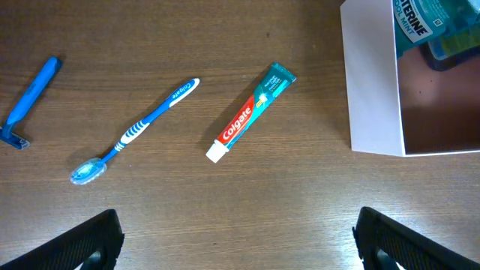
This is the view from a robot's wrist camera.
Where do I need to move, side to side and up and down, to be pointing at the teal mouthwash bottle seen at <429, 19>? 16.7 centimetres to the right, then 7.1 centimetres up
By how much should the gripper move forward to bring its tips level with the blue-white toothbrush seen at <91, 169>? 16.3 centimetres
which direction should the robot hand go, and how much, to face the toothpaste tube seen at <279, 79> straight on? 4.8 centimetres to the right, then 0.3 centimetres up
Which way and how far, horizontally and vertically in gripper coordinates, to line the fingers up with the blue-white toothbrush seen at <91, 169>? 17.3 centimetres to the left, then 8.7 centimetres down
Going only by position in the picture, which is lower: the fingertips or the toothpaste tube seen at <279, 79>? the fingertips
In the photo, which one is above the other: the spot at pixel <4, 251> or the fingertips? the fingertips
